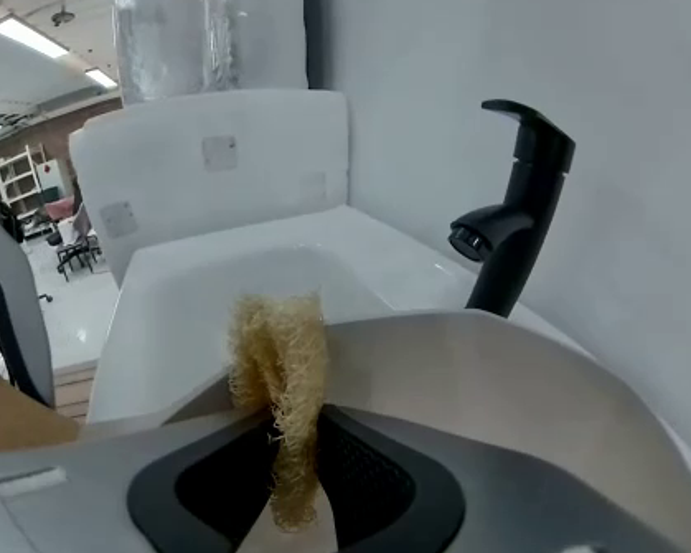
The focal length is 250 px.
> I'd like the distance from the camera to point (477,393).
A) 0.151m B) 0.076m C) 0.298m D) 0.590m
A) 0.151m
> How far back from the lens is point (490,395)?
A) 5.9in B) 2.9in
A) 5.9in
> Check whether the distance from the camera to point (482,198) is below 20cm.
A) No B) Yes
A) No
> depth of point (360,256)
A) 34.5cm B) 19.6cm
A) 34.5cm
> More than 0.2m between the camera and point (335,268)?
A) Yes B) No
A) Yes
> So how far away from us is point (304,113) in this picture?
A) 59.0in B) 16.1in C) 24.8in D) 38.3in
B) 16.1in
